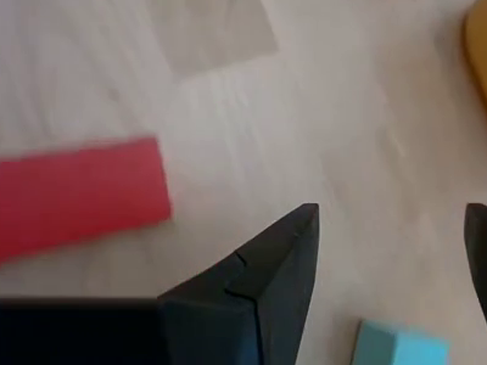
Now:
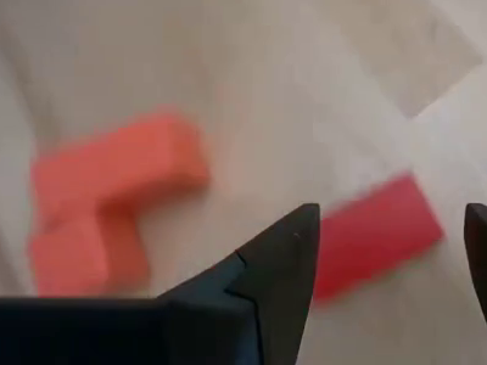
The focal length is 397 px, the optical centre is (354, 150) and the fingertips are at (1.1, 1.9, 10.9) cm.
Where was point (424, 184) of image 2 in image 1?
[165, 155]
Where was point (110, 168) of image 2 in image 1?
out of view
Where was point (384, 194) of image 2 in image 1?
[118, 152]
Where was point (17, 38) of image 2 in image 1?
out of view
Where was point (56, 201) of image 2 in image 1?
out of view
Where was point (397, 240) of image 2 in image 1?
[116, 208]
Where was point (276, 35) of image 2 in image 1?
out of view
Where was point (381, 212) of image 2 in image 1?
[109, 172]
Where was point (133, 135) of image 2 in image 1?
out of view
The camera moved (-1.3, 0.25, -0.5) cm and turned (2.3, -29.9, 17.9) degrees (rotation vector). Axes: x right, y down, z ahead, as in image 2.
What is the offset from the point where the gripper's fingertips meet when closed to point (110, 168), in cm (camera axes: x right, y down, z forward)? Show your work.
Same point in image 1: out of view, so can't triangulate
Estimated depth ≈ 15.7 cm
Right of the camera ≈ -9.8 cm
Down from the camera ≈ 0.7 cm
From the fingertips = (right, down, depth) − fingertips = (-9.8, 0.7, 15.7) − (1.1, 1.9, 10.9) = (-10.9, -1.2, 4.8) cm
Between the fingers? no
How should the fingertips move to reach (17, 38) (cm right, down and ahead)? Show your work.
Same point in image 1: out of view, so can't triangulate
Estimated depth ≈ 21.0 cm
Right of the camera ≈ -18.1 cm
Down from the camera ≈ -6.0 cm
From the fingertips = (right, down, depth) − fingertips = (-18.1, -6.0, 21.0) − (1.1, 1.9, 10.9) = (-19.2, -7.9, 10.1) cm
Between the fingers? no
